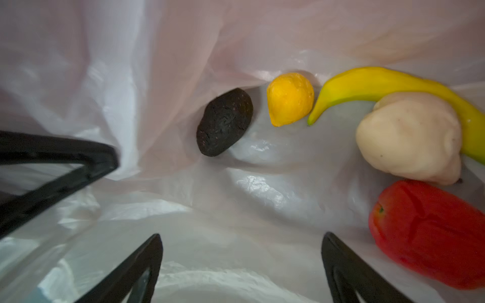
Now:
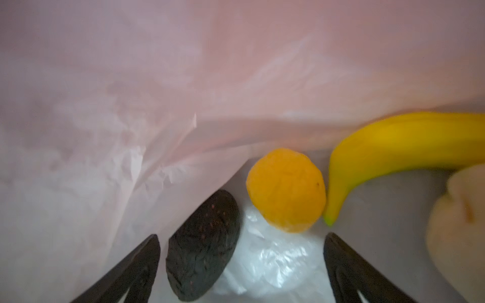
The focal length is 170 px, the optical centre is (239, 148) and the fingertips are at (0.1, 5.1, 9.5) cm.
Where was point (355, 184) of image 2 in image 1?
[332, 104]
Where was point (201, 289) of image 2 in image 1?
[219, 148]
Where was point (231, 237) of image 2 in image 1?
[246, 122]
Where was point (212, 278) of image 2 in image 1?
[229, 142]
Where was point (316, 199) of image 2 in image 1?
[306, 103]
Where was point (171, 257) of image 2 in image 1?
[206, 121]
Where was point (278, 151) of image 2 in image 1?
[293, 74]
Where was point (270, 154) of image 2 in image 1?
[288, 75]
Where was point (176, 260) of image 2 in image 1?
[209, 123]
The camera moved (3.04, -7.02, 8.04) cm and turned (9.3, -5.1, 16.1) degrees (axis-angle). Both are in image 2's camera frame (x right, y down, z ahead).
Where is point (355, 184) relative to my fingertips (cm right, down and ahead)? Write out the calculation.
Match in image 1: (332, 104)
Lens distortion: small, but non-square pixels can throw off triangulation
Depth ≈ 11.6 cm
Right of the camera ≈ 8.0 cm
Down from the camera ≈ 2.3 cm
From the fingertips = (right, down, depth) − fingertips = (8.0, 2.3, 11.6) − (0.1, 5.1, 9.5) = (7.9, -2.8, 2.1) cm
Is that point where the fingertips would close? no
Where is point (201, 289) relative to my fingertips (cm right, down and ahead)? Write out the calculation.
Match in image 1: (219, 148)
Lens distortion: small, but non-square pixels can throw off triangulation
Depth ≈ 12.8 cm
Right of the camera ≈ -2.9 cm
Down from the camera ≈ 9.9 cm
From the fingertips = (right, down, depth) − fingertips = (-2.9, 9.9, 12.8) − (0.1, 5.1, 9.5) = (-3.0, 4.8, 3.3) cm
Is that point where the fingertips would close? no
